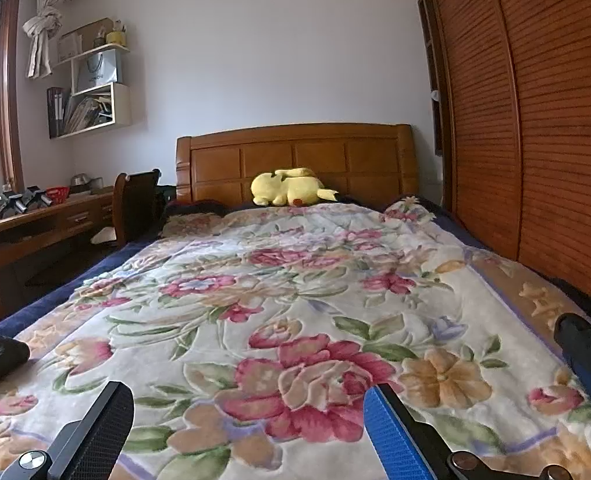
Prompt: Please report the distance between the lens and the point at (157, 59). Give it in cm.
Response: 208.6 centimetres

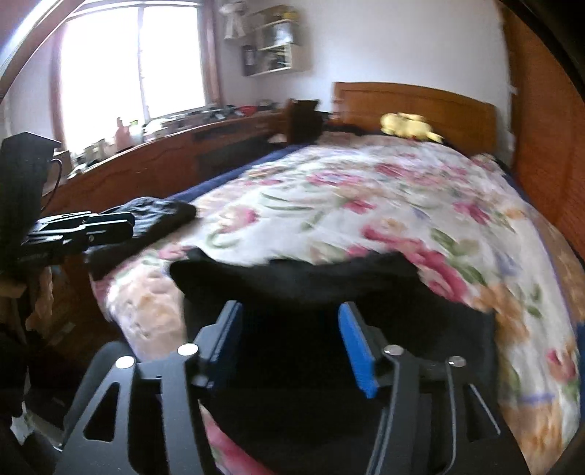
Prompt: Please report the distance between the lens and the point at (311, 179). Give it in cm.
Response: 84.1 centimetres

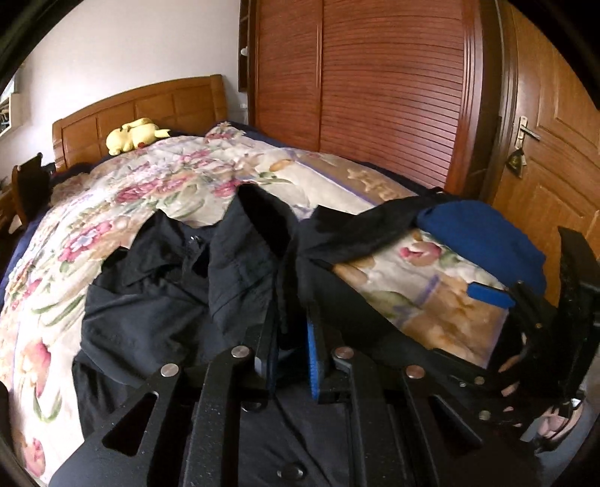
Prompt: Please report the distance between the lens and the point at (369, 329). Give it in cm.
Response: 26.5 centimetres

